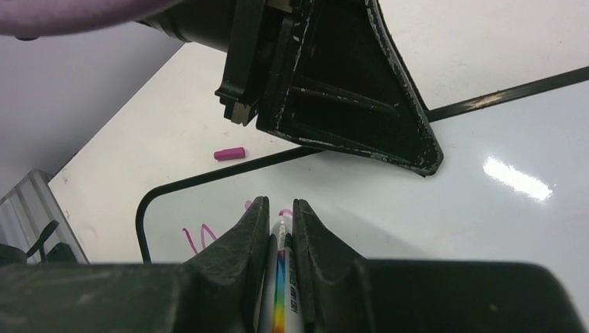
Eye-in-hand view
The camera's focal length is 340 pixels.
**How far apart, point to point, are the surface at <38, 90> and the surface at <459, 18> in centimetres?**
61.0

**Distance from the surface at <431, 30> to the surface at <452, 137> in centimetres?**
30.9

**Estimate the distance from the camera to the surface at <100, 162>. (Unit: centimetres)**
51.5

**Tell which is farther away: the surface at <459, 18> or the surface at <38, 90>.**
surface at <38, 90>

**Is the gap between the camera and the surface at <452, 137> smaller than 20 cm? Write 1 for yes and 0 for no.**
1

